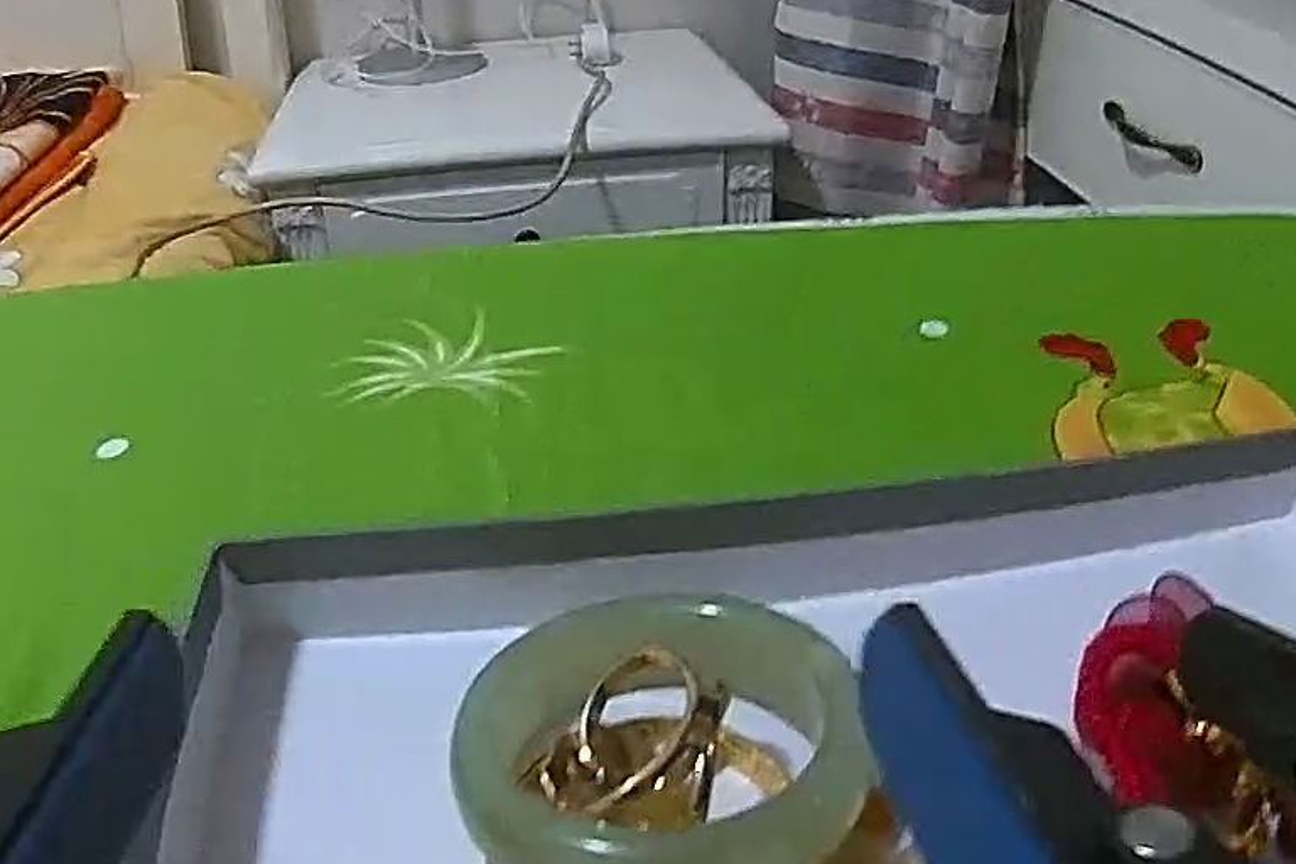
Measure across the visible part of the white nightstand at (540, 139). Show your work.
Real size: about 51.8 cm
Edge pixels: (251, 163), (779, 120)
Size in pixels = sqrt((779 - 251)^2 + (163 - 120)^2) = 530 px
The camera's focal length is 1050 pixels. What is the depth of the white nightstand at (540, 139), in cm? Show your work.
Depth = focal length * real size / size in pixels = 1050 * 51.8 / 530 = 102.6 cm
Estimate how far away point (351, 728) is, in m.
0.21
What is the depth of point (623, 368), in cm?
32.8
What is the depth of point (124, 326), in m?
0.37
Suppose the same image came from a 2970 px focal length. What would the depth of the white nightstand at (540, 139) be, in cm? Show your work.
Depth = focal length * real size / size in pixels = 2970 * 51.8 / 530 = 290.3 cm
